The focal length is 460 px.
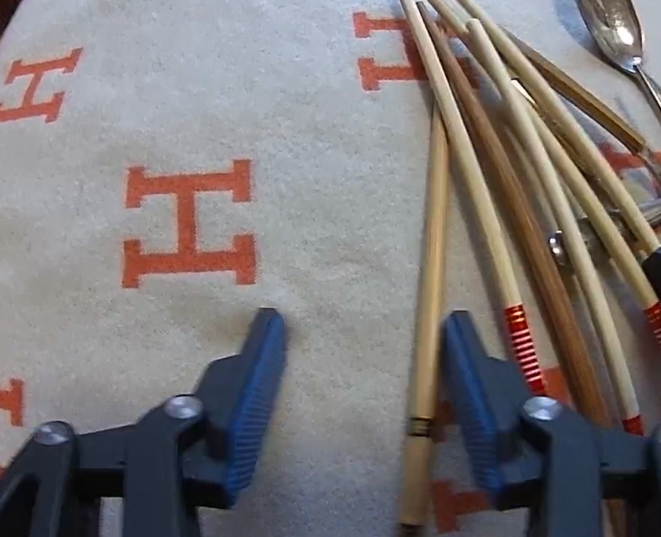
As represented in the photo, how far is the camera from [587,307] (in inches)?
5.07

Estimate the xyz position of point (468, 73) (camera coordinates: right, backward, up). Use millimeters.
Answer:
(53, -158, 74)

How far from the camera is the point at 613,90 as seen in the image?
0.15m

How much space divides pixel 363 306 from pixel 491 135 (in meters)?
0.07

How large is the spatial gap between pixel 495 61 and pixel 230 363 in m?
0.13

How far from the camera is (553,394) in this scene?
12.1 cm

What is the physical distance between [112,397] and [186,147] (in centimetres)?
8.9

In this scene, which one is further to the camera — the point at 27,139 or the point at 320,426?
the point at 27,139

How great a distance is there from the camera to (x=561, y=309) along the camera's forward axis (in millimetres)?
125

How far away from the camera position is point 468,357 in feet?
0.34

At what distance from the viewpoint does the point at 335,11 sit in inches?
6.73

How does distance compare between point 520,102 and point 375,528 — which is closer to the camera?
point 375,528

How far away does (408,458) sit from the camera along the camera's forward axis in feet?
0.39

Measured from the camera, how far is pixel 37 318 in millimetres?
134

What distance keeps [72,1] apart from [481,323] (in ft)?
0.82

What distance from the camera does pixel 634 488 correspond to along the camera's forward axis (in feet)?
0.22

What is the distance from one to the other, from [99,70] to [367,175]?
0.418ft

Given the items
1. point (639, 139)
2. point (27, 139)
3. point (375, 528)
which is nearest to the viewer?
point (375, 528)

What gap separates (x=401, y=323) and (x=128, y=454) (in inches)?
3.29

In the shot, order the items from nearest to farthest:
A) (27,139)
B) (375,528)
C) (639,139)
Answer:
(375,528)
(639,139)
(27,139)

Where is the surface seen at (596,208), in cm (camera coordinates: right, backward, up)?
(8.5, -12.8, 1.7)

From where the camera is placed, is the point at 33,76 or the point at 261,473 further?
the point at 33,76

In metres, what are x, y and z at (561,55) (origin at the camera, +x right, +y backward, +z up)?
(0.099, -0.161, 0.088)
